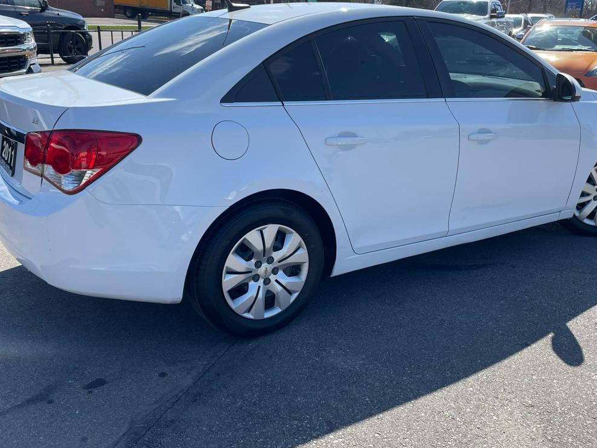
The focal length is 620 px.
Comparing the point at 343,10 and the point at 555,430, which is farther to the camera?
the point at 343,10

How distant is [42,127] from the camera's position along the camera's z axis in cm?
291

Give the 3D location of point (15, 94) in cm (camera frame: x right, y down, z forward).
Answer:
(-147, -67, 327)

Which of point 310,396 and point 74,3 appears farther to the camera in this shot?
point 74,3

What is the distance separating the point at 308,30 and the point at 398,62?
62cm

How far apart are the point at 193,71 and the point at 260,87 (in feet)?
1.12

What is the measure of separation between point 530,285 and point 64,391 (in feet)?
9.56

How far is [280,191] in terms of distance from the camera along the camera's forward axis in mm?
3197

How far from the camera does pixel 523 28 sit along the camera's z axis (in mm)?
23179

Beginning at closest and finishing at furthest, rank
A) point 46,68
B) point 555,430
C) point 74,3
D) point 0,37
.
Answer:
point 555,430 < point 0,37 < point 46,68 < point 74,3

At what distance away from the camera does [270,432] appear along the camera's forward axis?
2.64 metres

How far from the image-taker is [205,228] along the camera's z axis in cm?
296

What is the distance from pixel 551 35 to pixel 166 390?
11.3m

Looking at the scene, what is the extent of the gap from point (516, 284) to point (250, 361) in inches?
77.8

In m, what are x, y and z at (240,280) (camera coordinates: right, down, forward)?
(-0.29, 0.29, 3.19)

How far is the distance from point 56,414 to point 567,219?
3994mm

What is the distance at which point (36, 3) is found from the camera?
15406 mm

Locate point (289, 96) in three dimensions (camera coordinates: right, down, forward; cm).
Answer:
(-5, -67, 323)

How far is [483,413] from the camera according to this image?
9.14 ft

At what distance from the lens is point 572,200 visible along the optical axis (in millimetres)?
4611

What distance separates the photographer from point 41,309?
3630 mm

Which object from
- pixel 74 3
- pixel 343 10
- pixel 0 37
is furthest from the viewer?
pixel 74 3
